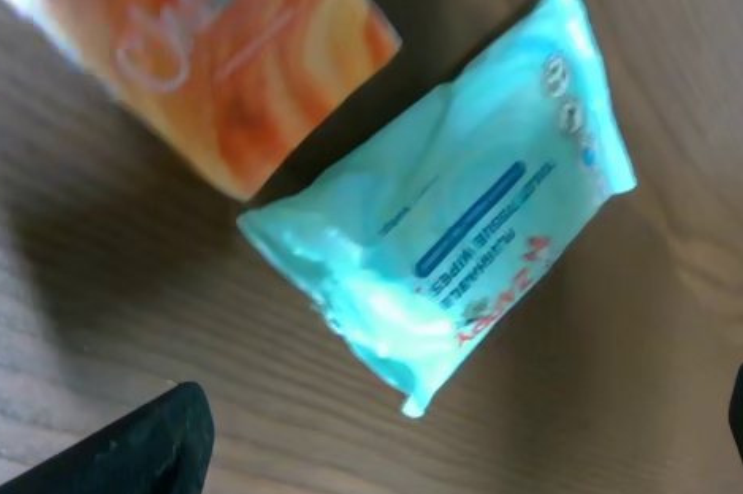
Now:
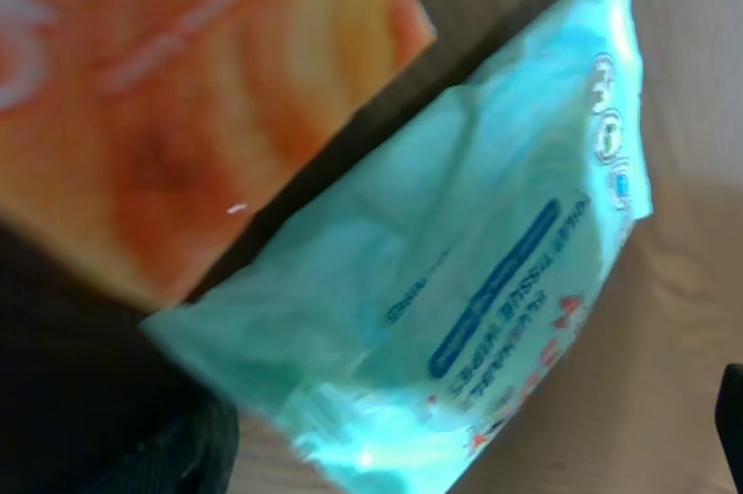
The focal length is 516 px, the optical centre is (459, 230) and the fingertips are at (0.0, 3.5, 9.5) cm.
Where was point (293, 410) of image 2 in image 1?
[326, 293]
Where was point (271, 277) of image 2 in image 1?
[306, 197]
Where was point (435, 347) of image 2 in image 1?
[419, 256]
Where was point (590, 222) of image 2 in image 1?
[555, 182]
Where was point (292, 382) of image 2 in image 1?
[324, 273]
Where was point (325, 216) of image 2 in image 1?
[344, 167]
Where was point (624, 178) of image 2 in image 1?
[591, 151]
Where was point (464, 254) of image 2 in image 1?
[442, 193]
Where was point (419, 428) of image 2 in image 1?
[411, 316]
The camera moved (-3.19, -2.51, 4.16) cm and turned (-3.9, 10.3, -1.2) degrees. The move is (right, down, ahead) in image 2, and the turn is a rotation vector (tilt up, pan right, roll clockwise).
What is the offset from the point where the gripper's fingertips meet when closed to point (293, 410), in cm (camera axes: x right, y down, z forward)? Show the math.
Match in image 1: (326, 293)
Lens distortion: small
Corrected for the turn = (326, 293) rotated by (3.9, -10.3, 1.2) degrees = (221, 257)
Parallax in y = 257 - 410 = -153 px
Pixels from centre = 257 - 230 = 27 px
Depth = (focal length · move down - pixels from centre · move ahead) / parallax = (516 · (-2.51) - 27 · 4.16) / (-153) = (-1295.16 - 112.32) / (-153) = -1407.48 / (-153) = 9.2 cm
Right of the camera = (x - centre x) · depth / focal length = (293 - 459) · 9.2 / 516 = -3.0 cm
Down from the camera = (y - centre y) · depth / focal length = (410 - 230) · 9.2 / 516 = 3.2 cm
From the fingertips = (right, down, depth) - fingertips = (-3.0, 3.2, 9.2) - (0.0, 3.5, 9.5) = (-3.0, -0.3, -0.3) cm
Between the fingers? maybe
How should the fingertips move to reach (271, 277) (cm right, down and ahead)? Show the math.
Match in image 1: (306, 197)
Lens distortion: small
Corrected for the turn = (306, 197) rotated by (3.9, -10.3, 1.2) degrees = (198, 153)
Parallax in y = 153 - 277 = -124 px
Pixels from centre = 153 - 230 = -77 px
Depth = (focal length · move down - pixels from centre · move ahead) / parallax = (516 · (-2.51) - (-77) · 4.16) / (-124) = (-1295.16 - (-320.32)) / (-124) = -974.84 / (-124) = 7.9 cm
Right of the camera = (x - centre x) · depth / focal length = (271 - 459) · 7.9 / 516 = -2.9 cm
Down from the camera = (y - centre y) · depth / focal length = (277 - 230) · 7.9 / 516 = 0.7 cm
From the fingertips = (right, down, depth) - fingertips = (-2.9, 0.7, 7.9) - (0.0, 3.5, 9.5) = (-2.9, -2.8, -1.6) cm
Between the fingers? no
